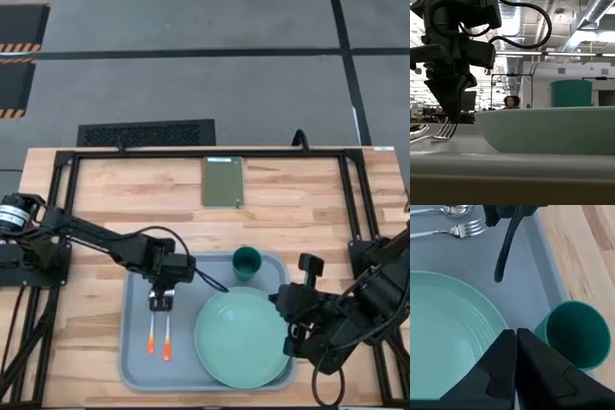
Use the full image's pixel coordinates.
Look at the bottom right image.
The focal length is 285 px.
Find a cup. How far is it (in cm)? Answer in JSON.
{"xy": [576, 335], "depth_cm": 37.1}
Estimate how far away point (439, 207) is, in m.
0.482
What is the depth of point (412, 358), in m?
0.375
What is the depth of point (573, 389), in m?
0.061
